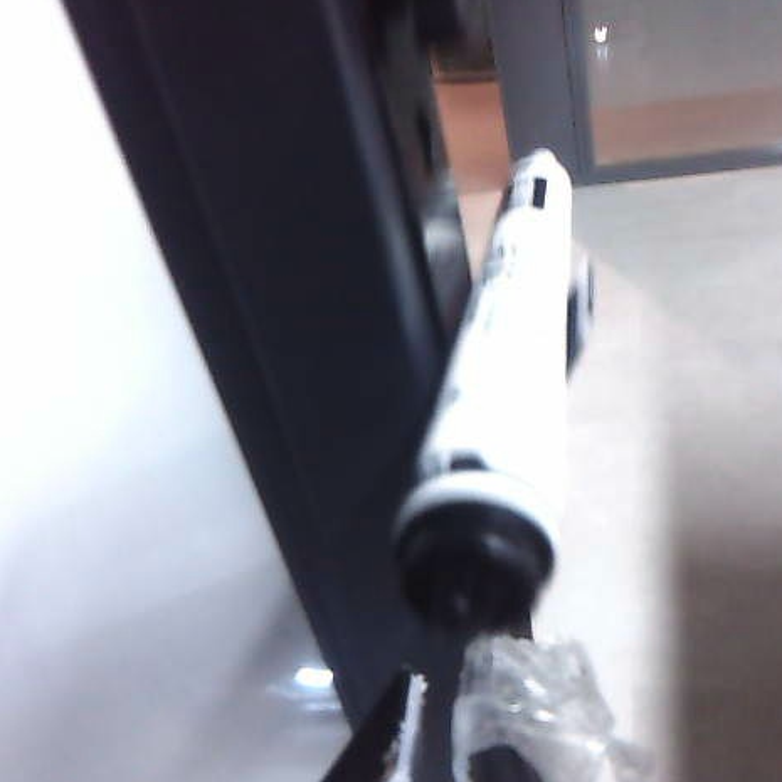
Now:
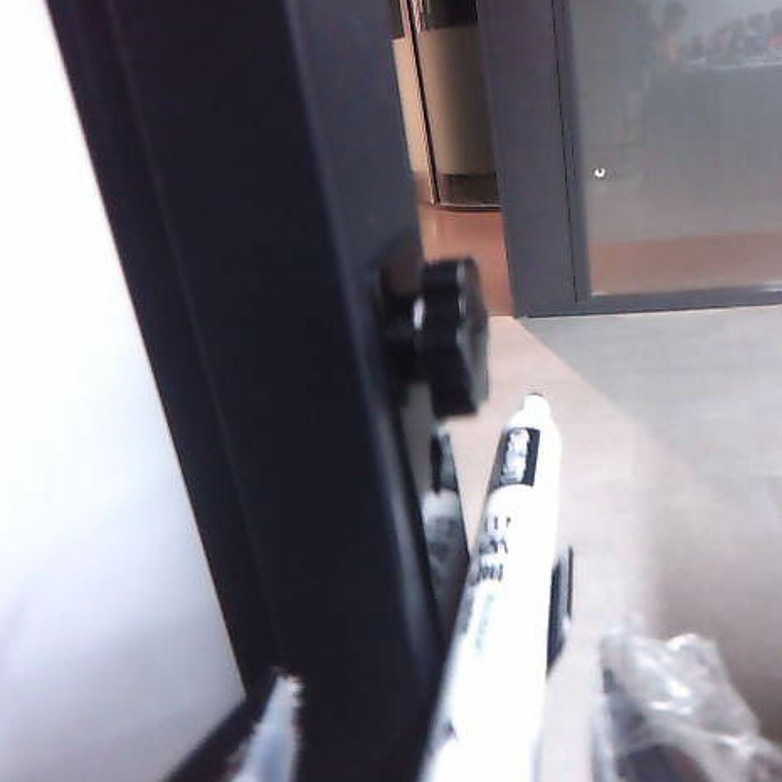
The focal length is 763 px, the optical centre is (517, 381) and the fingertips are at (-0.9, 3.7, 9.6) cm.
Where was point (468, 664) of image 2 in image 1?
[476, 340]
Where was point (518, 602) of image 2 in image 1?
[533, 295]
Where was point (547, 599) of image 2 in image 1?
[564, 316]
